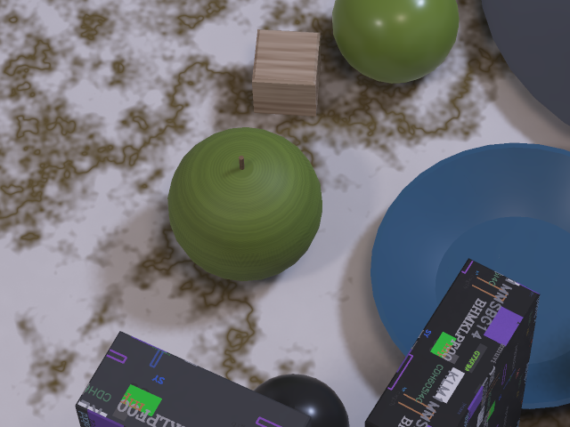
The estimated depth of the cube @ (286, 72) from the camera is 1201 millimeters.
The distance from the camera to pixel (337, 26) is 1208 millimeters.
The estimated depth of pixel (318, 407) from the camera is 1080 millimeters.
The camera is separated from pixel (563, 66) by 1226 millimeters.
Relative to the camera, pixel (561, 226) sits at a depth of 1184 millimeters.
